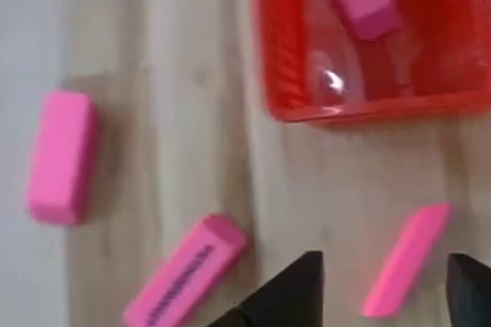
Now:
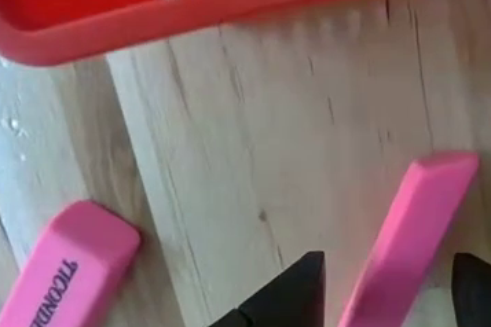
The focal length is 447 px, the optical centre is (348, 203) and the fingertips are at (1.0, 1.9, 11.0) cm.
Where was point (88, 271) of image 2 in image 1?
[220, 252]
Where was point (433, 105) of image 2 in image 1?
[427, 179]
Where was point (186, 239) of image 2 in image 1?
[274, 243]
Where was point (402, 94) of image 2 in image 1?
[410, 172]
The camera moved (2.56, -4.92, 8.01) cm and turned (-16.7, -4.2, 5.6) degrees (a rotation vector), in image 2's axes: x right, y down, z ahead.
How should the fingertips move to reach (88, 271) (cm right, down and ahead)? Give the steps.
In image 1: (220, 252)
Lens distortion: small
Corrected for the turn = (220, 252) rotated by (16.7, 4.2, -5.6) degrees = (253, 132)
Shift in x = 253 - 88 = 165 px
Pixels from centre = 253 - 348 = -95 px
Depth = (focal length * move right - pixels from centre * move ahead) / shift = (447 * 2.56 - (-95) * 8.01) / 165 = (1144.32 - (-760.95)) / 165 = 1905.27 / 165 = 11.5 cm
Right of the camera = (x - centre x) * depth / focal length = (88 - 348) * 11.5 / 447 = -6.7 cm
Down from the camera = (y - centre y) * depth / focal length = (271 - 203) * 11.5 / 447 = 1.7 cm
From the fingertips = (right, down, depth) - fingertips = (-6.7, 1.7, 11.5) - (1.0, 1.9, 11.0) = (-7.7, -0.2, 0.5) cm
Between the fingers? no
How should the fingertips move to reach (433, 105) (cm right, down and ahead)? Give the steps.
In image 1: (427, 179)
Lens distortion: small
Corrected for the turn = (427, 179) rotated by (16.7, 4.2, -5.6) degrees = (458, 31)
Shift in y = 31 - 105 = -74 px
Pixels from centre = 31 - 203 = -172 px
Depth = (focal length * move down - pixels from centre * move ahead) / shift = (447 * (-4.92) - (-172) * 8.01) / (-74) = (-2199.24 - (-1377.72)) / (-74) = -821.52 / (-74) = 11.1 cm
Right of the camera = (x - centre x) * depth / focal length = (433 - 348) * 11.1 / 447 = 2.1 cm
Down from the camera = (y - centre y) * depth / focal length = (105 - 203) * 11.1 / 447 = -2.4 cm
From the fingertips = (right, down, depth) - fingertips = (2.1, -2.4, 11.1) - (1.0, 1.9, 11.0) = (1.1, -4.3, 0.1) cm
Between the fingers? no
